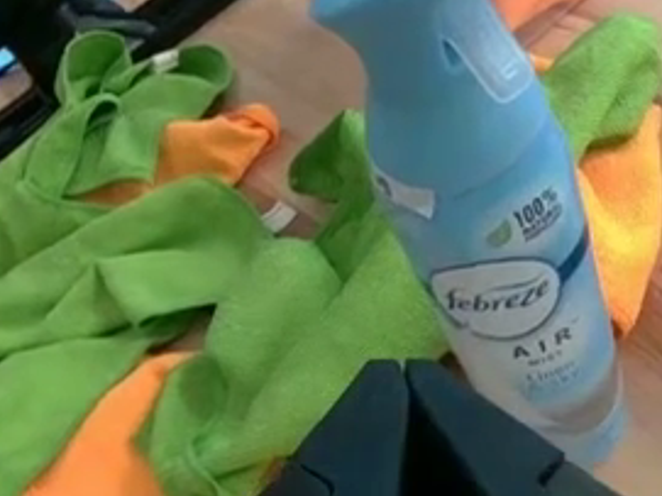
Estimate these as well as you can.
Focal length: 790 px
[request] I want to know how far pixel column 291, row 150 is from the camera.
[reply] Pixel column 291, row 150 sits about 55.5 centimeters away.
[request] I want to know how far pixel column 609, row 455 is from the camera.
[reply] Pixel column 609, row 455 sits about 33.0 centimeters away.
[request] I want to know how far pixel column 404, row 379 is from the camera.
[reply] Pixel column 404, row 379 sits about 9.7 centimeters away.
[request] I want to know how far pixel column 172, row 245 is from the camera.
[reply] Pixel column 172, row 245 sits about 49.9 centimeters away.
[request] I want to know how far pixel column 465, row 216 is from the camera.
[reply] Pixel column 465, row 216 sits about 21.9 centimeters away.
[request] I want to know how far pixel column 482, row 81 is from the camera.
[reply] Pixel column 482, row 81 sits about 19.3 centimeters away.
